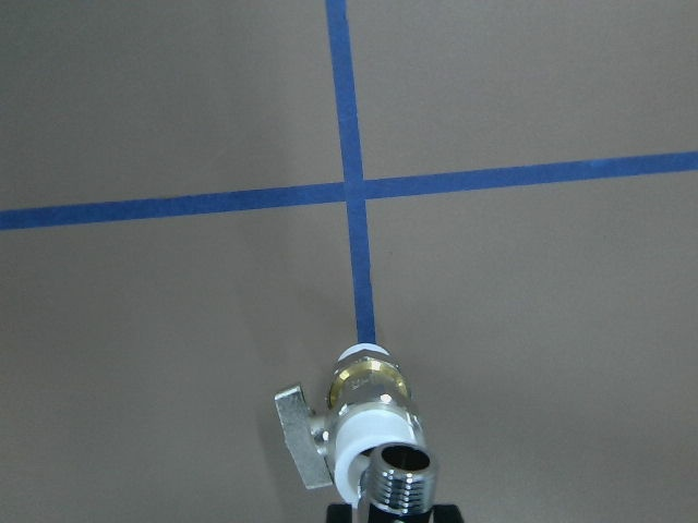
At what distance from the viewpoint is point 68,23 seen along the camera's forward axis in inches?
9.56

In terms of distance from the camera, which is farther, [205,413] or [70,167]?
[205,413]

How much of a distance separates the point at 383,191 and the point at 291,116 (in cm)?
6.0

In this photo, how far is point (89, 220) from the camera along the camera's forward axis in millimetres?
260

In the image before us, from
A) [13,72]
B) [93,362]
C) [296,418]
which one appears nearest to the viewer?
[296,418]

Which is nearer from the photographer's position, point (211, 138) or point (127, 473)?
point (211, 138)

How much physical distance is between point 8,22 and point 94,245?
114mm

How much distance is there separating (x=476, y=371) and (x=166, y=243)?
0.18 metres

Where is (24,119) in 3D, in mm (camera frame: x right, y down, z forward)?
(-162, -70, 250)

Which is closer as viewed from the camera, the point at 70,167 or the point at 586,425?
the point at 70,167

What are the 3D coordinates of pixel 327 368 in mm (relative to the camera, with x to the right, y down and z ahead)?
(-12, 60, 278)

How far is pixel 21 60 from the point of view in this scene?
0.805 ft

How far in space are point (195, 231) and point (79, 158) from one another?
6.8 centimetres

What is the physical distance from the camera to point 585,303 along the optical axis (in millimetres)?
275

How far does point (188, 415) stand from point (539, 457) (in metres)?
0.20

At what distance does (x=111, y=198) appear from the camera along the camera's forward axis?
0.26 meters

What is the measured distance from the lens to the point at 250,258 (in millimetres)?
266

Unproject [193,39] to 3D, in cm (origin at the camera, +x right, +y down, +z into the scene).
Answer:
(-7.6, -10.8, 24.6)

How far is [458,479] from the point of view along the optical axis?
0.958 feet

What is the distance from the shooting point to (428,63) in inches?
9.86

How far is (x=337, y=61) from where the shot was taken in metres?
0.25

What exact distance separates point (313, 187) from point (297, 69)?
59mm

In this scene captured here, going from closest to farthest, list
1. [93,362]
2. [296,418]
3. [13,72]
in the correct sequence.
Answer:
[296,418] < [13,72] < [93,362]
